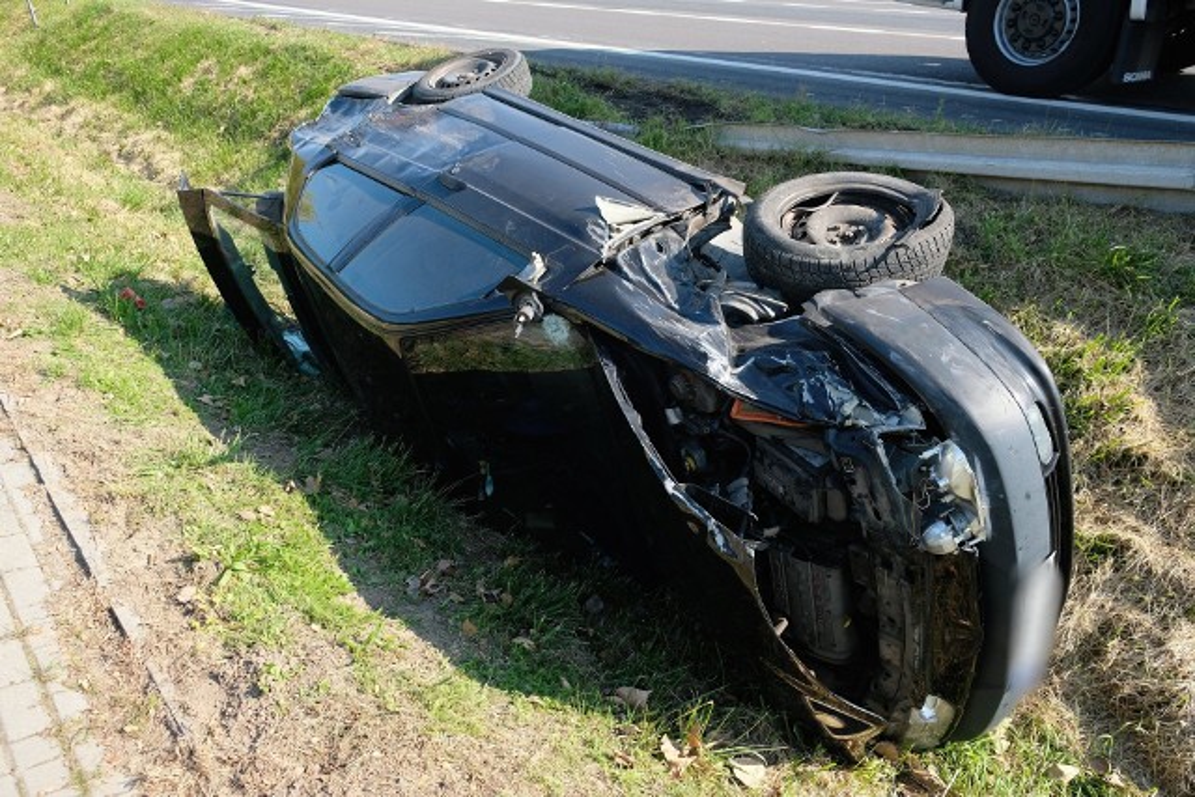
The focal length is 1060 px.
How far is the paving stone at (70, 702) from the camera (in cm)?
363.7
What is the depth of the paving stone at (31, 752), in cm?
345.7
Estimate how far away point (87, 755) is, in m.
3.453
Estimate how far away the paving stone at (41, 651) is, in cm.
382.8
